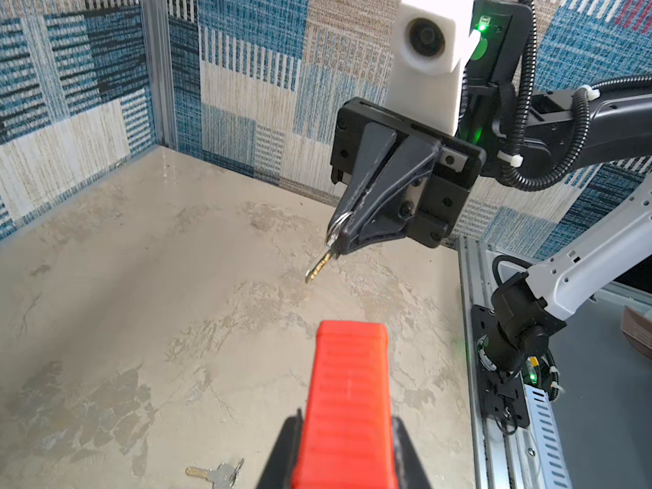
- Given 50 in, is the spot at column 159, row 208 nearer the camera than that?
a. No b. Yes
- b
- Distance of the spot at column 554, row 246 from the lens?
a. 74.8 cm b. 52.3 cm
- a
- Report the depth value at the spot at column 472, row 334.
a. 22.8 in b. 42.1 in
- a
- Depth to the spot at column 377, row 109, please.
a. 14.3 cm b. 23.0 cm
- b
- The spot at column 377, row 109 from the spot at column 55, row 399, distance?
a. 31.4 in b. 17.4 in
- b
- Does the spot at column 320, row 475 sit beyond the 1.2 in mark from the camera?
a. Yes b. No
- a
